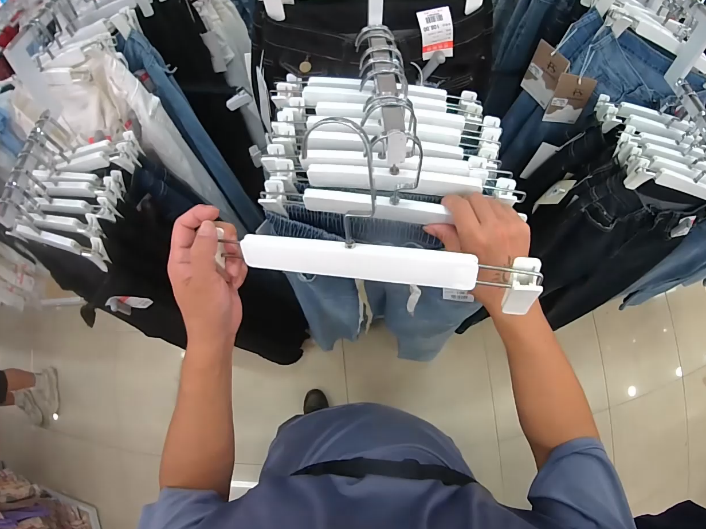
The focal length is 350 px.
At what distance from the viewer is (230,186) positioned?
775 mm

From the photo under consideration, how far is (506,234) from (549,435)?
0.23 meters

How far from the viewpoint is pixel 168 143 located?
20.79 inches

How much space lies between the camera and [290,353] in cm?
132.3

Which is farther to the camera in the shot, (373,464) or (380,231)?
(380,231)

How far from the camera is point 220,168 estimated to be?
0.71m

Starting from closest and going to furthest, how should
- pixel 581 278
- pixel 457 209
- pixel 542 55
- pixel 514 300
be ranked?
pixel 514 300 < pixel 457 209 < pixel 542 55 < pixel 581 278

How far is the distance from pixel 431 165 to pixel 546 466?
374mm

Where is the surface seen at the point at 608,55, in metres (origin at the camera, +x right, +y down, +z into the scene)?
(0.429, -0.365, 0.401)

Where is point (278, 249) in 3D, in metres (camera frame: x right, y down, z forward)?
(-0.063, -0.013, 0.292)

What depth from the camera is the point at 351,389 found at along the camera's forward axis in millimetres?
1388

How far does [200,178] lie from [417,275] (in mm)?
556

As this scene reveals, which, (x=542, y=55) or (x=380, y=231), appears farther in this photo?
(x=542, y=55)

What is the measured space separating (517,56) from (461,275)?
0.73 metres

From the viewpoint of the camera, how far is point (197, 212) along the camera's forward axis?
0.30 meters

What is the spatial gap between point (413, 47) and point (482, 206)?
0.896ft

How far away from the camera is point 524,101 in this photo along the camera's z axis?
2.049 ft

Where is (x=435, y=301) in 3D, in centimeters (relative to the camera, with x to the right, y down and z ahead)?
(13.4, 6.0, 55.6)

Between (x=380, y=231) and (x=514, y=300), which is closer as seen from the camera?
(x=514, y=300)

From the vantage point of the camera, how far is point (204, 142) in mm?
647

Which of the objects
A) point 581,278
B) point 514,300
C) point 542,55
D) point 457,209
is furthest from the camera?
point 581,278

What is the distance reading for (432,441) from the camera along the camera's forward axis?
16.37 inches

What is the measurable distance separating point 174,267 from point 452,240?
28.0 cm
